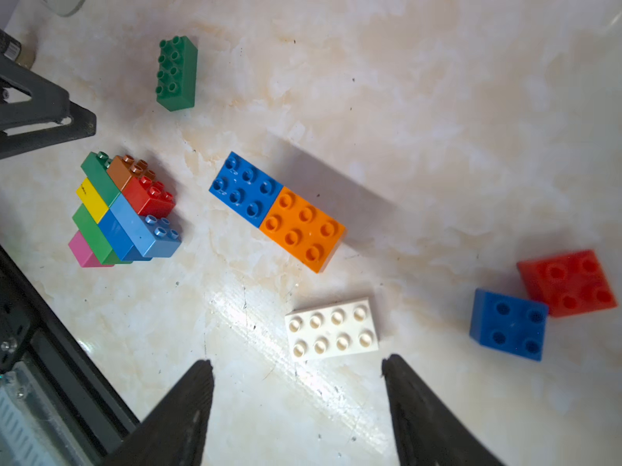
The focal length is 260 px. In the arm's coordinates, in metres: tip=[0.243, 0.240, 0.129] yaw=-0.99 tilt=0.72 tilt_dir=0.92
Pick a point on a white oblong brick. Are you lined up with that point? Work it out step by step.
White oblong brick: pixel (332, 329)
Spot straight below the gripper: (339, 329)
Gap right in the image ≈ -0.005 m
Gap up in the image ≈ 0.000 m
Image right, in the arm's axes = (cos(yaw), sin(yaw)) = (cos(-0.99), sin(-0.99)) = (0.549, -0.836)
Image up, in the arm's axes = (-sin(yaw), cos(yaw)) = (0.836, 0.549)
Move = gap right × image right + gap up × image up = -0.005 × (0.549, -0.836) + 0.000 × (0.836, 0.549) = (-0.003, 0.004) m
Goal = tip + move = (0.243, 0.240) + (-0.003, 0.004) = (0.240, 0.244) m
Distance to move = √((-0.003)² + 0.004²) = 0.005 m
Lined up (within 0.02 m)? 0.005 < 0.02, so yes
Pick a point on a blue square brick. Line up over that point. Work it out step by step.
Blue square brick: pixel (510, 322)
Spot straight below the gripper: (339, 329)
Gap right in the image ≈ 0.106 m
Gap up in the image ≈ 0.009 m
Image right, in the arm's axes = (cos(yaw), sin(yaw)) = (cos(-0.99), sin(-0.99)) = (0.549, -0.836)
Image up, in the arm's axes = (-sin(yaw), cos(yaw)) = (0.836, 0.549)
Move = gap right × image right + gap up × image up = 0.106 × (0.549, -0.836) + 0.009 × (0.836, 0.549) = (0.066, -0.084) m
Goal = tip + move = (0.243, 0.240) + (0.066, -0.084) = (0.309, 0.156) m
Distance to move = √(0.066² + (-0.084)²) = 0.107 m
Lined up before the move (within 0.02 m)? 0.107 ≥ 0.02, so no
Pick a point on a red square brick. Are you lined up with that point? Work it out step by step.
Red square brick: pixel (567, 282)
Spot straight below the gripper: (339, 329)
Gap right in the image ≈ 0.140 m
Gap up in the image ≈ 0.033 m
Image right, in the arm's axes = (cos(yaw), sin(yaw)) = (cos(-0.99), sin(-0.99)) = (0.549, -0.836)
Image up, in the arm's axes = (-sin(yaw), cos(yaw)) = (0.836, 0.549)
Move = gap right × image right + gap up × image up = 0.140 × (0.549, -0.836) + 0.033 × (0.836, 0.549) = (0.104, -0.099) m
Goal = tip + move = (0.243, 0.240) + (0.104, -0.099) = (0.347, 0.141) m
Distance to move = √(0.104² + (-0.099)²) = 0.144 m
Lined up (within 0.02 m)? 0.144 ≥ 0.02, so no
